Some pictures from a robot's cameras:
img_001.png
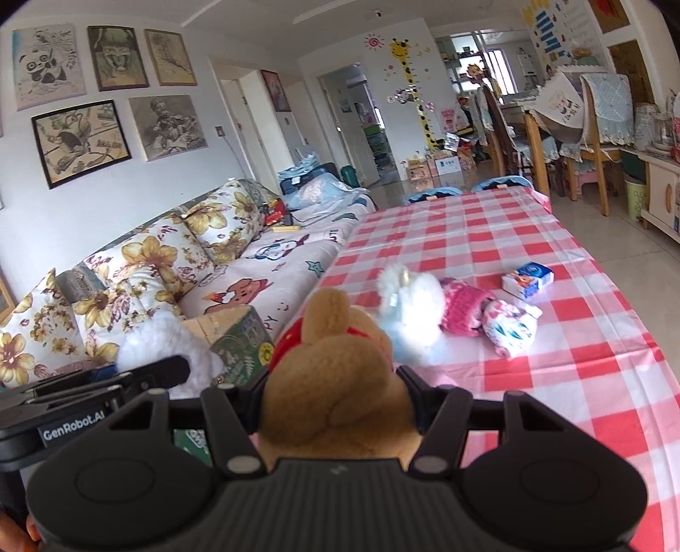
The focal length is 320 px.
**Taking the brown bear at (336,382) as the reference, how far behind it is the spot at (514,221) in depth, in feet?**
1.8 feet

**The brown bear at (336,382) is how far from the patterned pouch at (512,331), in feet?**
0.9 feet

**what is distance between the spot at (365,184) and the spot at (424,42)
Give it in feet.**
7.8 feet

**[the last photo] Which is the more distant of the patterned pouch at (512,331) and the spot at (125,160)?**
the spot at (125,160)

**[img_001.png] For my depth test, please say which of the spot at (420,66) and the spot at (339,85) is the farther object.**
the spot at (339,85)

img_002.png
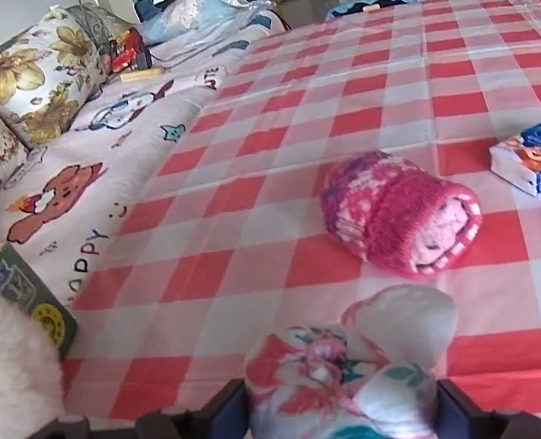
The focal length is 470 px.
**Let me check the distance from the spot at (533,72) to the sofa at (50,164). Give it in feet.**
3.7 feet

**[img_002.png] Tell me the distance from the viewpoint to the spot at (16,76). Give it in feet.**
4.1 feet

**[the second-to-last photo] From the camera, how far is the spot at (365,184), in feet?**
15.3 feet

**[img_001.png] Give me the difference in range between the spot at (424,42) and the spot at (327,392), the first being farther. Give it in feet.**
9.7 feet

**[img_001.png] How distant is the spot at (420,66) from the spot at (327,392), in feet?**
14.9 feet

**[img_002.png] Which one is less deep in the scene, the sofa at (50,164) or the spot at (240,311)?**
the spot at (240,311)

